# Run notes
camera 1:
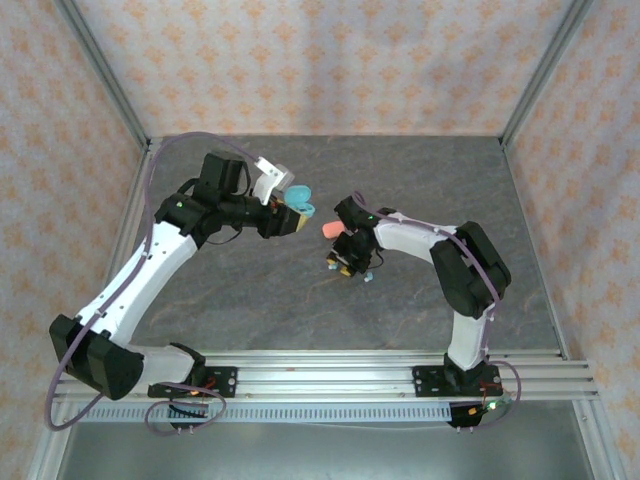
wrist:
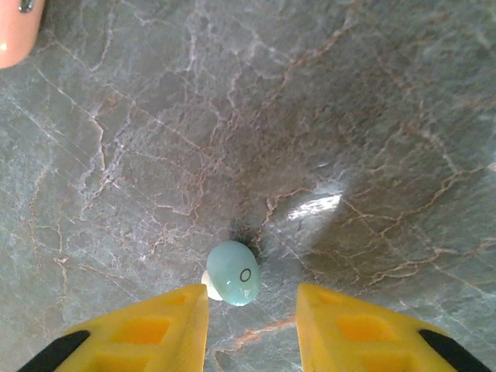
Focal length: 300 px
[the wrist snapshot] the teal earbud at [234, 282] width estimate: 17 mm.
